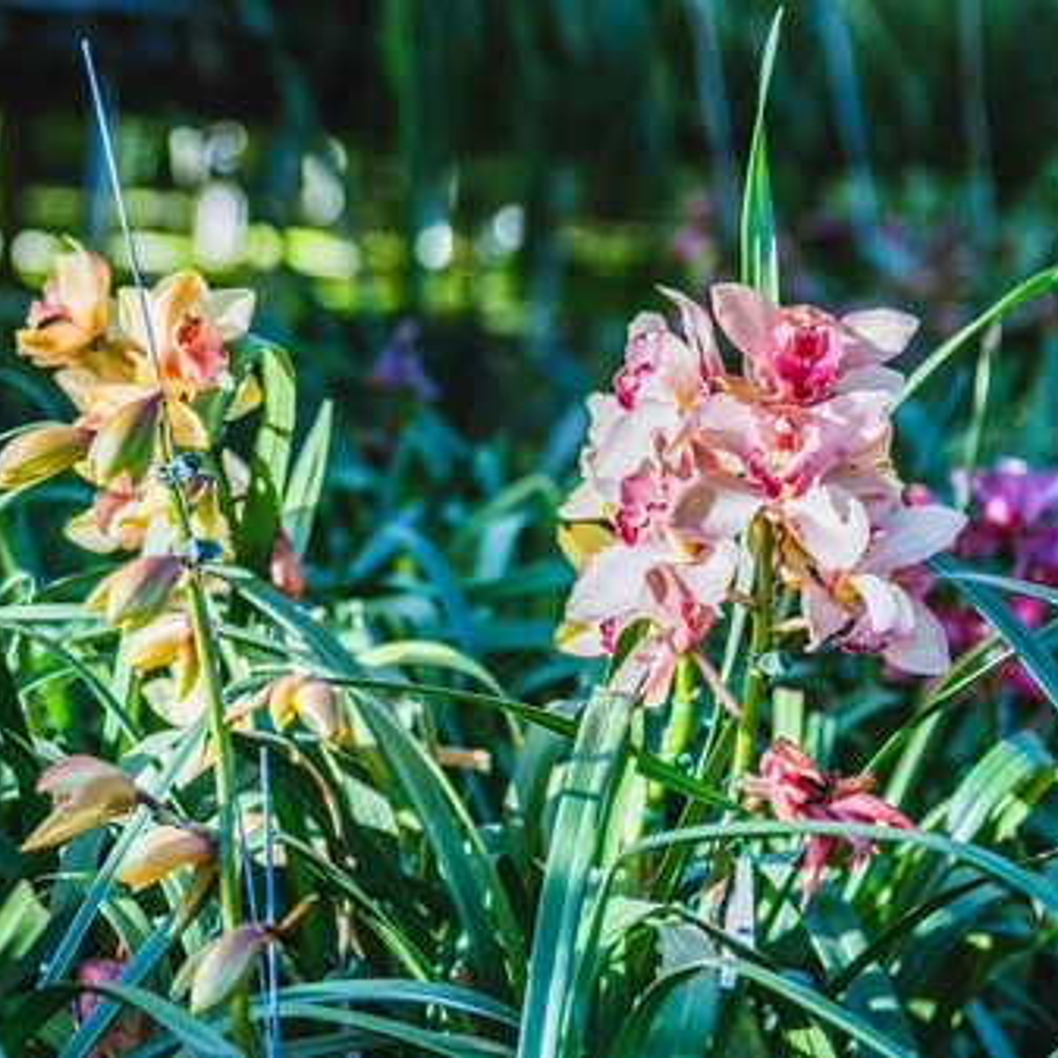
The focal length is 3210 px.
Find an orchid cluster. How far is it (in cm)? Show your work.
Pixel: (145, 450)
Endpoints: (95, 255), (183, 714)
Span in pixels = √((183 - 95)² + (714 - 255)²) = 467 px
Actual span ≈ 22.3 cm
Depth = focal length × actual span / span in pixels = 3210 × 22.3 / 467 = 153.3 cm
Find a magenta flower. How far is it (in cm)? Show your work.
Pixel: (820, 805)
Endpoints: (761, 761), (874, 842)
Span in pixels = √((874 - 761)² + (842 - 761)²) = 139 px
Actual span ≈ 6.2 cm
Depth = focal length × actual span / span in pixels = 3210 × 6.2 / 139 = 143.2 cm
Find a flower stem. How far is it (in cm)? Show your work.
Pixel: (755, 651)
Endpoints: (742, 773), (767, 525)
Span in pixels = √((767 - 742)² + (773 - 525)²) = 249 px
Actual span ≈ 11.5 cm
Depth = focal length × actual span / span in pixels = 3210 × 11.5 / 249 = 148.3 cm
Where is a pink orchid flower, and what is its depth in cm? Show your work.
Pixel: (811, 346)
Endpoints: (723, 328), (902, 350)
Span in pixels = √((902 - 723)² + (350 - 328)²) = 180 px
Actual span ≈ 8.1 cm
Depth = focal length × actual span / span in pixels = 3210 × 8.1 / 180 = 144.4 cm
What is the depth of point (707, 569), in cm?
142.2
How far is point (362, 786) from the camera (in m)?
1.698
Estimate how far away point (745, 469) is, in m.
1.435
